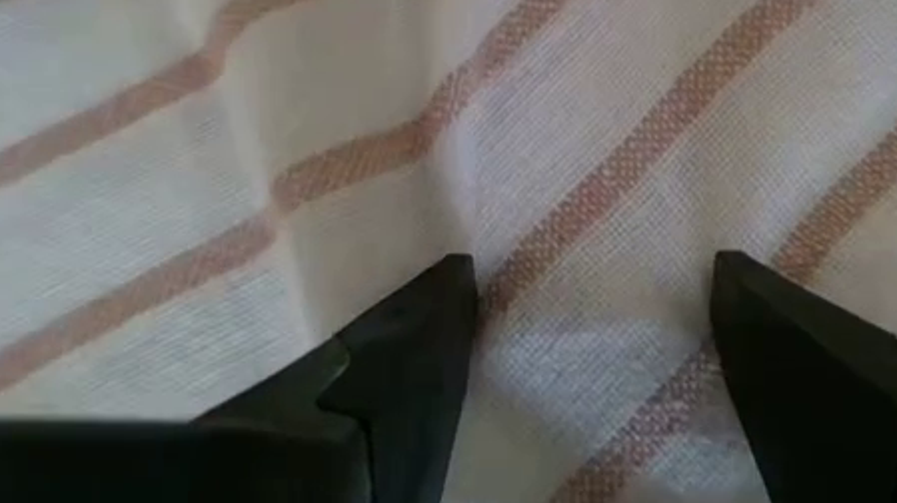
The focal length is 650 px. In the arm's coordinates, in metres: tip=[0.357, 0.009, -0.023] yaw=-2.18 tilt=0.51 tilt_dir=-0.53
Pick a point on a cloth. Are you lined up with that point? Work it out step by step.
Cloth: pixel (314, 52)
Where the gripper would land: (598, 290)
Error right in the picture: about -0.050 m
Error up in the picture: about 0.042 m
Picture right, in the arm's axes = (cos(yaw), sin(yaw)) = (cos(-2.18), sin(-2.18)) = (-0.572, -0.820)
Picture up, in the arm's axes = (-sin(yaw), cos(yaw)) = (0.820, -0.572)
Move = error right * picture right + error up * picture up = -0.050 * (-0.572, -0.820) + 0.042 * (0.820, -0.572) = (0.063, 0.017) m
Goal = tip + move = (0.357, 0.009) + (0.063, 0.017) = (0.420, 0.026) m
Distance to move = sqrt(0.063^2 + 0.017^2) = 0.065 m
Lined up (within 0.02 m)? 0.065 >= 0.02, so no
